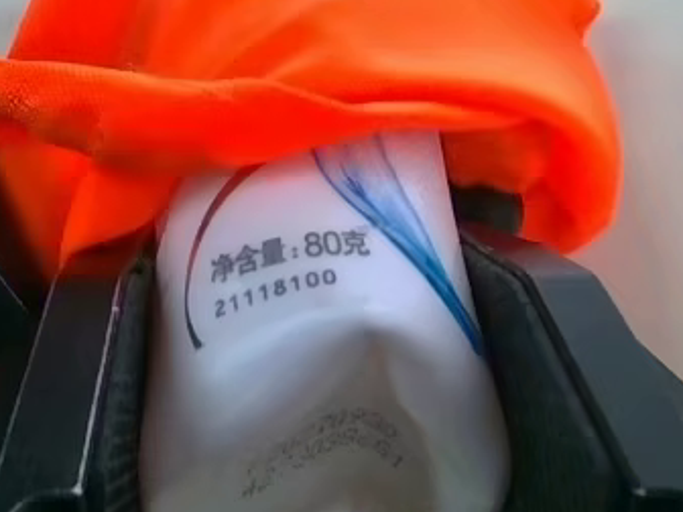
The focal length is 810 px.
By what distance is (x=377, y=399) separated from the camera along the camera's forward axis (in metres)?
0.074

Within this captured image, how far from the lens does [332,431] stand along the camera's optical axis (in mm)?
75

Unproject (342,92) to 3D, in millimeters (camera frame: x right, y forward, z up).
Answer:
(0, 89, 18)

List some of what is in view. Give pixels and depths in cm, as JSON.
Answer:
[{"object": "white tube", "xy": [326, 352], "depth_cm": 7.2}]

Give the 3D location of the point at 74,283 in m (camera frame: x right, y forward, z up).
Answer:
(-0.028, 0.082, -0.003)

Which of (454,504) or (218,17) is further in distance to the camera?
(218,17)

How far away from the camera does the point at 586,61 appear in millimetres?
118

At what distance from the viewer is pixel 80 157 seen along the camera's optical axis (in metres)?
0.085

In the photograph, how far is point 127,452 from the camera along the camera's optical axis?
71 mm

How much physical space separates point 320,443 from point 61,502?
0.026m

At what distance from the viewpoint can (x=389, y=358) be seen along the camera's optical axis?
72 mm

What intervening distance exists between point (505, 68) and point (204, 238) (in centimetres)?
3.9

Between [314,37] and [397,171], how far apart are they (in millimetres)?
21

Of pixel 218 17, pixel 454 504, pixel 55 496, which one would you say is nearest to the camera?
pixel 55 496

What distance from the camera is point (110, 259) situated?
0.086m

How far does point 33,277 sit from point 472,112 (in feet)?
0.167

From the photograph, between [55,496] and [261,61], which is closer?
[55,496]

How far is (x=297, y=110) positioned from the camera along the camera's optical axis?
0.085 metres
